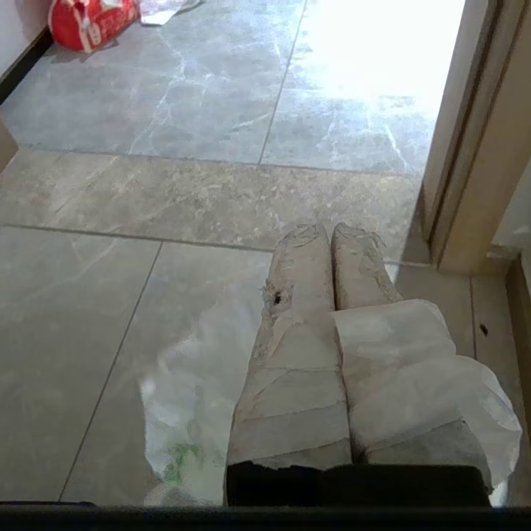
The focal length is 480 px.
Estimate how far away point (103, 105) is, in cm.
126.3
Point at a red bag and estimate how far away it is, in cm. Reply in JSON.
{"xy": [87, 21], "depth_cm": 134.4}
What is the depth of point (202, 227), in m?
0.991
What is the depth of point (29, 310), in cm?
88.8
